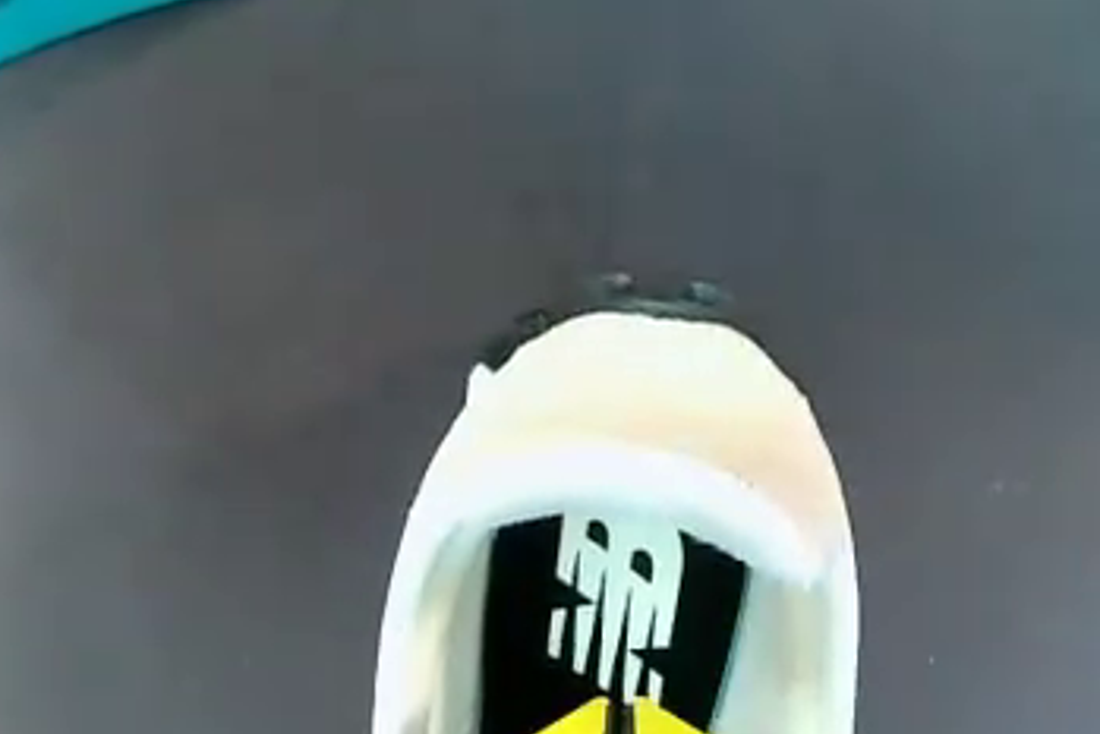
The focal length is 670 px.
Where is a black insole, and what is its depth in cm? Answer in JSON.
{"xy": [594, 615], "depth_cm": 14.3}
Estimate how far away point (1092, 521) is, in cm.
18.7
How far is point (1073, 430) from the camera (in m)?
0.185
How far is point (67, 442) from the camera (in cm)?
18.9
